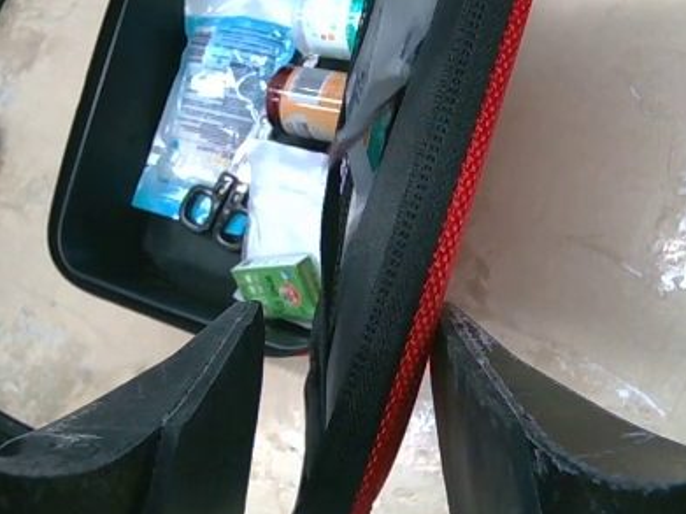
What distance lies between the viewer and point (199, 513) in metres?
0.090

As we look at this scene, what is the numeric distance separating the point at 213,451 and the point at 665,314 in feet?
1.044

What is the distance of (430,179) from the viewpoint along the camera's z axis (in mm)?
116

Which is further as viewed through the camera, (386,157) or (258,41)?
(258,41)

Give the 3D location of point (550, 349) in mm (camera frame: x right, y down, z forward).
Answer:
(114, 51, 380)

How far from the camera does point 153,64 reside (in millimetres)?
478

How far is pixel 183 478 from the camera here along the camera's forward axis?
0.266 feet

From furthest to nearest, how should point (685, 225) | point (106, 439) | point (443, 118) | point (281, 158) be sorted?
point (281, 158) → point (685, 225) → point (443, 118) → point (106, 439)

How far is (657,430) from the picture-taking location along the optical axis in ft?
1.153

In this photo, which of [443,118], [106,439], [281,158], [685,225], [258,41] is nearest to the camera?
[106,439]

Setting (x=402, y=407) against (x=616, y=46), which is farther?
(x=616, y=46)

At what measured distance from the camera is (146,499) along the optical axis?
0.225 ft

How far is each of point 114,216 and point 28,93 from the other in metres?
0.203

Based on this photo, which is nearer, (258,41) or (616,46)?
(616,46)

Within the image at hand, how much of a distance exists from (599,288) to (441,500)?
14.9cm

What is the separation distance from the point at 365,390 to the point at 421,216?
0.106 ft

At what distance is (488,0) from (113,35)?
1.266 ft

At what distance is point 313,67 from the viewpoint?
42.3 centimetres

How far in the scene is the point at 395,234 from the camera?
4.66 inches

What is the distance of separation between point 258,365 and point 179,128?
37.1cm

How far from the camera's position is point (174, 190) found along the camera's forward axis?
1.587 feet

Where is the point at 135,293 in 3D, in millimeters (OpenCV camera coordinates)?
(-123, 22, 413)

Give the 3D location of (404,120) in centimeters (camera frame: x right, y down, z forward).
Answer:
(1.1, -2.4, 12.3)
